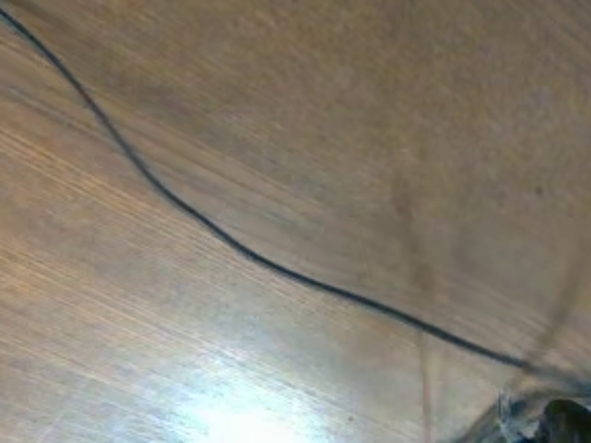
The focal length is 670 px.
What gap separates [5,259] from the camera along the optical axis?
29.9 centimetres

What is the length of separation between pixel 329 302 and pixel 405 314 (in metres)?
0.048

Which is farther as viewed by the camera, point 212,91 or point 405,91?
point 405,91

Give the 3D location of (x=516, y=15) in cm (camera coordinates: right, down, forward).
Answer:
(11.0, -10.5, 34.5)

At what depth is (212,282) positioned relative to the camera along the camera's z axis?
33.9cm

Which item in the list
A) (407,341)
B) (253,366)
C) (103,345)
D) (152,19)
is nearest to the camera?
(152,19)

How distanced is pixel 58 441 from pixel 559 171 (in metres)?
0.309

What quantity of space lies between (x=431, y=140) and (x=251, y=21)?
11.5 cm

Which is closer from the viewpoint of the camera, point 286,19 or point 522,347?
point 286,19

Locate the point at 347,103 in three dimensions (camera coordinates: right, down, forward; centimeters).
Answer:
(2.5, -5.8, 33.0)

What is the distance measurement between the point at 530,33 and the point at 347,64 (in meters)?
0.101

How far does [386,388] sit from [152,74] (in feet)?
0.744

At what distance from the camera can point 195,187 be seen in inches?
12.54

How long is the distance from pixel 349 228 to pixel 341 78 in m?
0.079

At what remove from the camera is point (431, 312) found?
391 millimetres

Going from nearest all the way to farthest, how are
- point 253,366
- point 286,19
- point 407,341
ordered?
point 286,19, point 253,366, point 407,341

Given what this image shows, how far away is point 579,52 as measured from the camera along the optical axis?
14.35 inches

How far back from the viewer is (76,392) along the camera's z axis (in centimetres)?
33.5

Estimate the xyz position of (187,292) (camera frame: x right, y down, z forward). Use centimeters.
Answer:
(-5.5, 3.6, 33.6)

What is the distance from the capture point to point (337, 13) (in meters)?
0.312

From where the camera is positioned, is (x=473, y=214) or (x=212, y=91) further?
(x=473, y=214)

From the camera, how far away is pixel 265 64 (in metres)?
0.309

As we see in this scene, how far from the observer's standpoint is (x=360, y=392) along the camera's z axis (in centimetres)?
39.4
